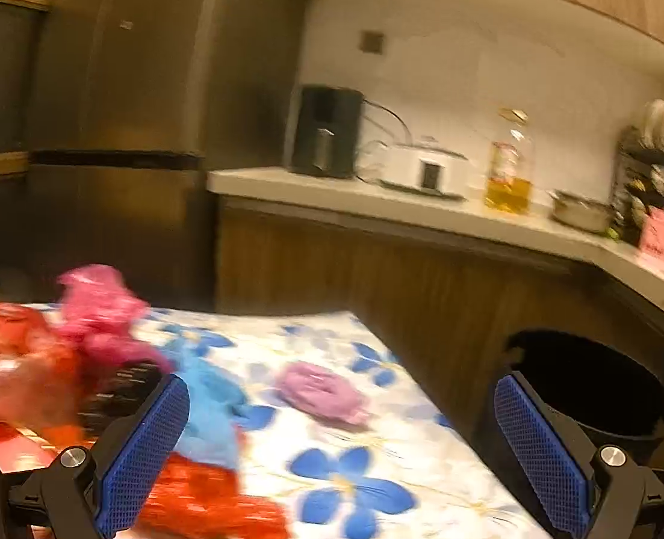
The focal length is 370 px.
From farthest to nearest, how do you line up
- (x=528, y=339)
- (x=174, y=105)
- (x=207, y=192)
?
(x=207, y=192)
(x=174, y=105)
(x=528, y=339)

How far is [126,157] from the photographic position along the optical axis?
31.42 inches

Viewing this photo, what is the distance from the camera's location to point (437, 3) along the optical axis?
3.551 ft

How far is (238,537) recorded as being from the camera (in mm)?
160

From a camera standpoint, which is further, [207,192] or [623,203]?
[623,203]

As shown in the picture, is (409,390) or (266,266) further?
(266,266)

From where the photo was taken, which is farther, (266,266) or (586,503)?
(266,266)

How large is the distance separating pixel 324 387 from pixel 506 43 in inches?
56.15

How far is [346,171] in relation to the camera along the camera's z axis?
1.18m

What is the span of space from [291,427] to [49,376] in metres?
0.20

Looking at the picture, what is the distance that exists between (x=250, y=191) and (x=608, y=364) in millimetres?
816

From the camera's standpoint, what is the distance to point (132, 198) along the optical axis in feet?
2.70

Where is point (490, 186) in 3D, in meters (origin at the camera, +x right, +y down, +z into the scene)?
(0.514, -0.272, 1.115)

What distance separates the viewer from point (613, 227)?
108.6 centimetres

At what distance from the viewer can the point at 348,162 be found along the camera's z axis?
117.2 centimetres

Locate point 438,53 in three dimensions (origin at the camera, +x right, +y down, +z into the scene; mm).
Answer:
(396, -819, 1193)

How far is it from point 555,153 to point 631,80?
53.6 centimetres

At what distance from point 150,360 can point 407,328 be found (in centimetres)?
75.2

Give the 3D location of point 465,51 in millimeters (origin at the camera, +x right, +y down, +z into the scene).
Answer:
(499, -830, 1168)

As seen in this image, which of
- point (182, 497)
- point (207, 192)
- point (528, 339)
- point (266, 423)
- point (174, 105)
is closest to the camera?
point (182, 497)

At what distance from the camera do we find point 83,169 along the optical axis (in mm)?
835

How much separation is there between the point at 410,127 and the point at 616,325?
978mm

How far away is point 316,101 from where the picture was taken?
110.3 cm
